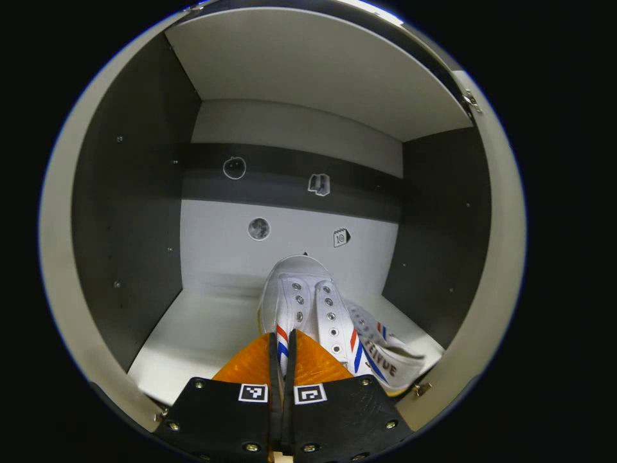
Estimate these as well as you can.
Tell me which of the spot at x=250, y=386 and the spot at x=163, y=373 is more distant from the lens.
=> spot at x=163, y=373
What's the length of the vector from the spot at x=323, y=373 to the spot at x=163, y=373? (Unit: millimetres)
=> 173
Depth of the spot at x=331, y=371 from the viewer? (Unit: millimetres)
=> 81
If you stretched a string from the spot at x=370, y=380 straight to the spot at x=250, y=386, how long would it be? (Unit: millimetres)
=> 54
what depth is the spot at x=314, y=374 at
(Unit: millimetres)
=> 78
